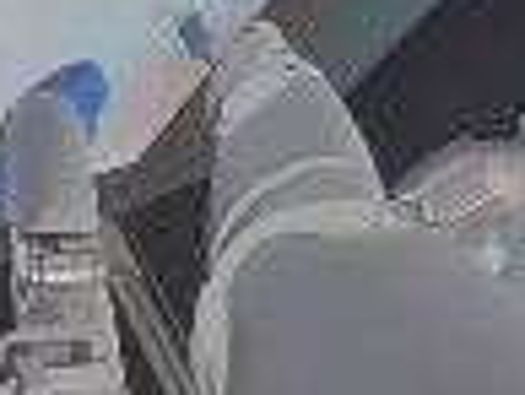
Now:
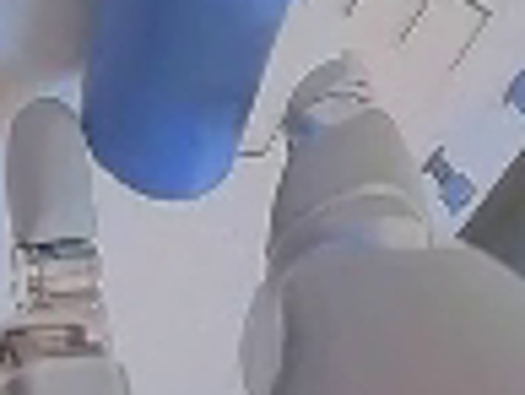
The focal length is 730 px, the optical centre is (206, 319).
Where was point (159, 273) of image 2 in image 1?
out of view
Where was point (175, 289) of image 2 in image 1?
out of view
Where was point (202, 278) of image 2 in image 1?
out of view
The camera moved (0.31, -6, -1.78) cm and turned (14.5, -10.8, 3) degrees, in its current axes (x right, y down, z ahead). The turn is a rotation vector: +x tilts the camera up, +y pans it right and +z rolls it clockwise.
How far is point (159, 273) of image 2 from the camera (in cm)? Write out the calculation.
Match in image 1: out of view, so can't triangulate
Depth ≈ 22.2 cm
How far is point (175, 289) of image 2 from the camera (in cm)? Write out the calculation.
Match in image 1: out of view, so can't triangulate
Depth ≈ 23.7 cm
